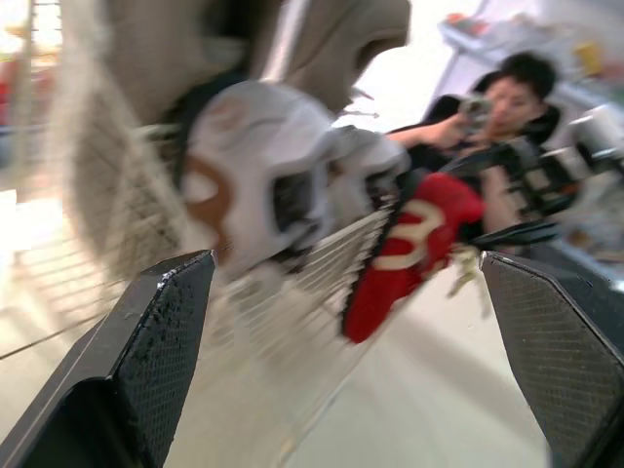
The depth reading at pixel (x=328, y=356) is 36.4 cm.
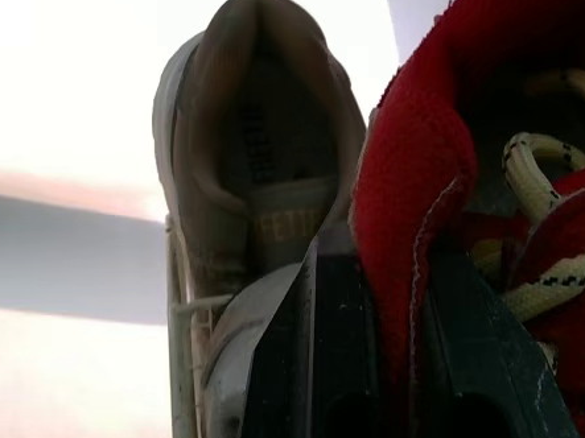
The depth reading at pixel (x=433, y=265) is 7.5 cm.
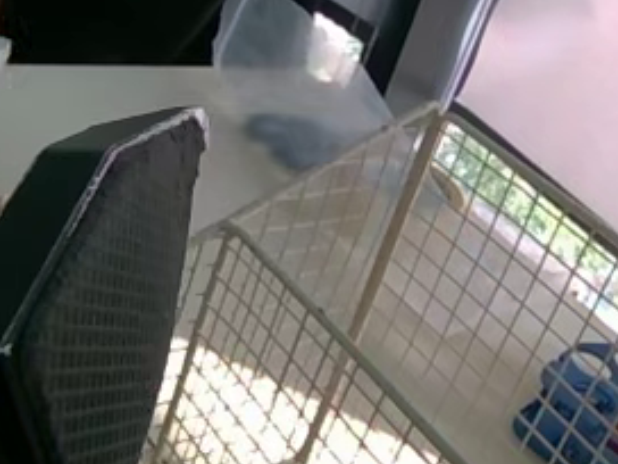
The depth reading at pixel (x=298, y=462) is 44.8 cm.
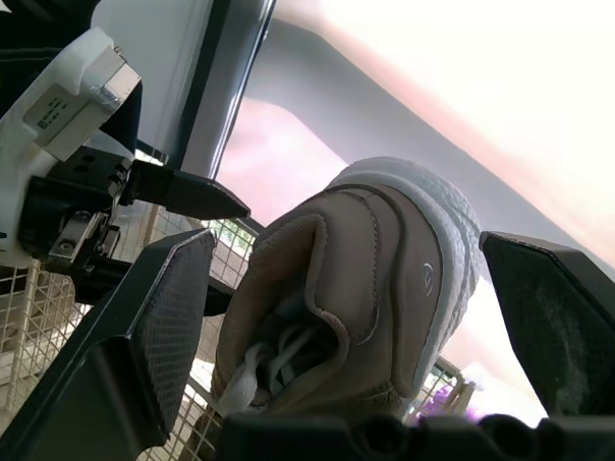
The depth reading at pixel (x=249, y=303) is 14.9 cm.
